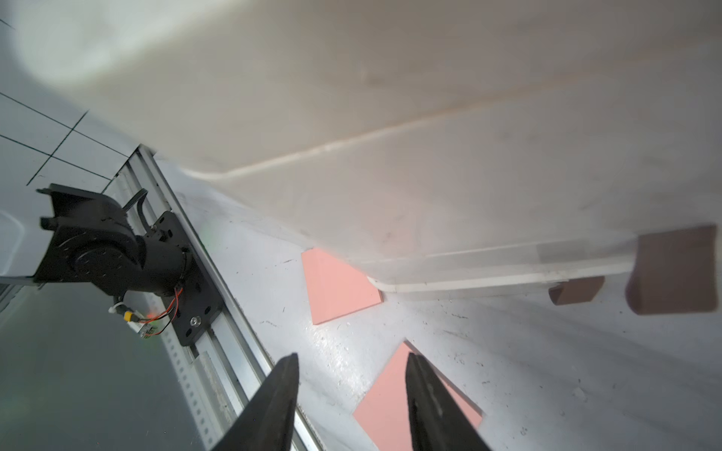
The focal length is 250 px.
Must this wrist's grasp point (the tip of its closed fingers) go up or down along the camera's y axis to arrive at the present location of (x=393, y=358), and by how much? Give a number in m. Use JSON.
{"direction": "down", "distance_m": 0.065}

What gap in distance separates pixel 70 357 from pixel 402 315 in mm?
511

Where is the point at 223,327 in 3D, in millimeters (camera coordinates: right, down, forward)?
(-157, 117, 311)

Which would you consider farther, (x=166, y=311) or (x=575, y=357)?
(x=166, y=311)

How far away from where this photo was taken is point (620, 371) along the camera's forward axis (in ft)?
0.594

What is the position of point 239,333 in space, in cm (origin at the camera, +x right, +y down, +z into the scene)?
(-13.3, 12.0, 30.0)

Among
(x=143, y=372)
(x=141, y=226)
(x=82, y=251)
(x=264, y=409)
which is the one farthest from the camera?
(x=141, y=226)

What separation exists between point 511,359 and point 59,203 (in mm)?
403

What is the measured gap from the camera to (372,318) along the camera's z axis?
0.252 metres

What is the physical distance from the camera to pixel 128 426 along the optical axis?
12.19 inches

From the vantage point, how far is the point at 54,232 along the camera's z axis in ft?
0.706

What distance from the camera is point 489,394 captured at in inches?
7.96

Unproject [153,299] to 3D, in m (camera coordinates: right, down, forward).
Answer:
(-0.283, 0.099, 0.361)

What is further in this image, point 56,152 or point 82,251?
point 56,152

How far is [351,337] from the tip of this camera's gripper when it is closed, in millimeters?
168

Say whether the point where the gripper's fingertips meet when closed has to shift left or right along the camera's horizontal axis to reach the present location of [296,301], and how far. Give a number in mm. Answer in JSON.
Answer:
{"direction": "left", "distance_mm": 62}

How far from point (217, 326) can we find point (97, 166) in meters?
0.416

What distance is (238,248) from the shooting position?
0.340 meters

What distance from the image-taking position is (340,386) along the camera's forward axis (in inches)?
9.56

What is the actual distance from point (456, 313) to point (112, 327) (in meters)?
0.478

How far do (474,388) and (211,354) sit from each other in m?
0.287

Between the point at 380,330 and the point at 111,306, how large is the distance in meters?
0.427

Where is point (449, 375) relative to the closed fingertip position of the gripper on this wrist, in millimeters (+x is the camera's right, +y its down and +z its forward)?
(84, 69, 120)

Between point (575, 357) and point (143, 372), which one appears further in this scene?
point (143, 372)

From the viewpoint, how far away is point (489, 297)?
0.733 feet

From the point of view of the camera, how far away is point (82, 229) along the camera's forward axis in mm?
223

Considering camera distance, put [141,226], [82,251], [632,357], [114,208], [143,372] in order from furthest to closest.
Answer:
[141,226], [143,372], [114,208], [82,251], [632,357]
